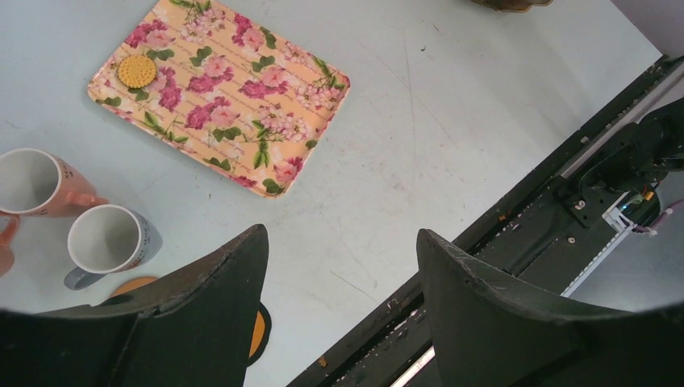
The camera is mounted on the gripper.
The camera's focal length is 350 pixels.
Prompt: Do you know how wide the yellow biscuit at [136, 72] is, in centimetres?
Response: Somewhere near 4.9 cm.

